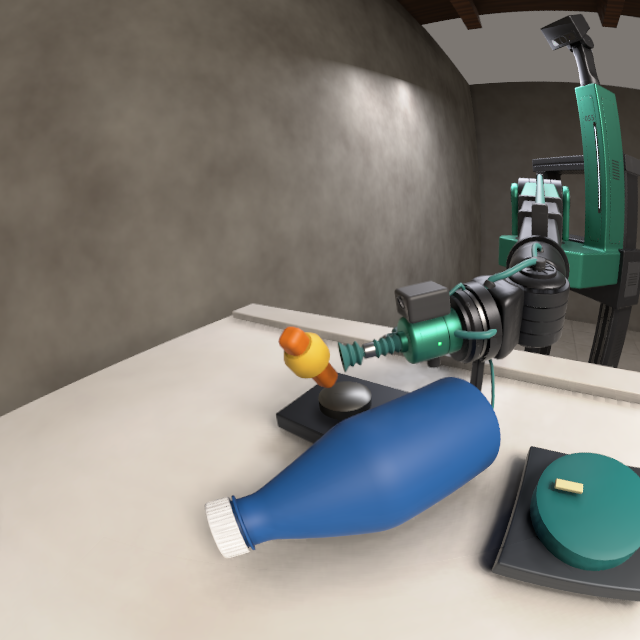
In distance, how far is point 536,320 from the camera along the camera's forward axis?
234mm

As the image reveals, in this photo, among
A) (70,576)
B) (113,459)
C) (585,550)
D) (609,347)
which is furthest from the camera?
(609,347)

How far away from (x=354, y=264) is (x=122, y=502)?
106.6cm

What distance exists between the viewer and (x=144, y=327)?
0.589 metres

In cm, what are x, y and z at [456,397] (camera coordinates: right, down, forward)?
(9.3, 5.3, 20.1)

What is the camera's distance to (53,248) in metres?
0.416

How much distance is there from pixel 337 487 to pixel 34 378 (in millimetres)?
581

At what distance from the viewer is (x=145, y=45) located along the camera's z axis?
1.409 ft

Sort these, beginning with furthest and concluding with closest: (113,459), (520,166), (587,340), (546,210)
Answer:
(520,166) → (587,340) → (546,210) → (113,459)

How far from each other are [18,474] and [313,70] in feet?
3.968

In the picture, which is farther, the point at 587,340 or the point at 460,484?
the point at 587,340

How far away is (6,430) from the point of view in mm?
287

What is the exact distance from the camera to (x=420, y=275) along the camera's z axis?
5.644 ft

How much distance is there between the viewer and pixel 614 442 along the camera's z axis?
0.204m

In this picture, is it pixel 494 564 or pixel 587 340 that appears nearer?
pixel 494 564

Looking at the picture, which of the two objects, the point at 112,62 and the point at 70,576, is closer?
the point at 70,576

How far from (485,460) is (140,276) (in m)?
0.634

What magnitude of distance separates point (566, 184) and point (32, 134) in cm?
369.7

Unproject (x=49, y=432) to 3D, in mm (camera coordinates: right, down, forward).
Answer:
(-357, 148, 298)

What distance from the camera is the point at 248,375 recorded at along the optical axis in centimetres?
42.9

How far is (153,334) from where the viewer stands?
608mm

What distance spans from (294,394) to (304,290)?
0.620 m

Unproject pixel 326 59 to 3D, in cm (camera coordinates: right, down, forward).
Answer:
(2.3, -91.2, 86.2)
